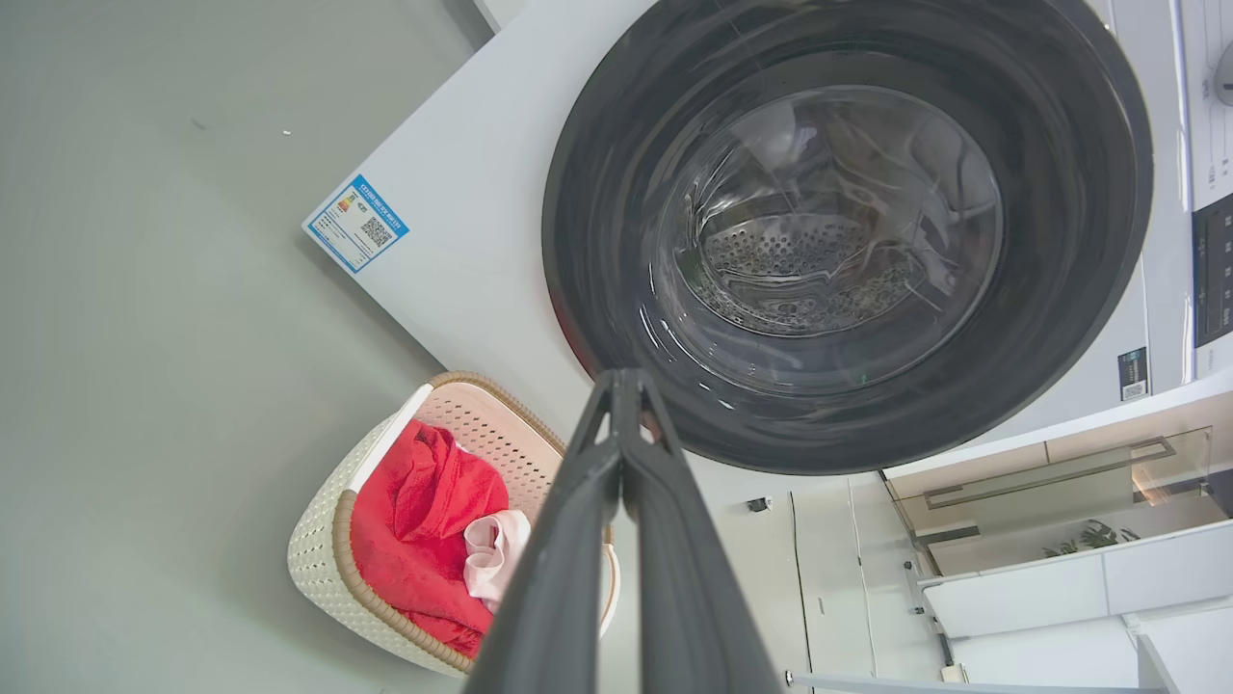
**Question:** How far is the red garment at pixel column 434, row 488 from where the picture was taken?
A. 68 cm B. 47 cm C. 32 cm
**Answer:** B

**Question:** To pick up the blue-printed label at pixel column 357, row 225, how wide is it across?
A. 7 cm B. 15 cm
**Answer:** A

**Question:** Depth reading at the blue-printed label at pixel column 357, row 225?
A. 15 cm B. 49 cm C. 27 cm
**Answer:** B

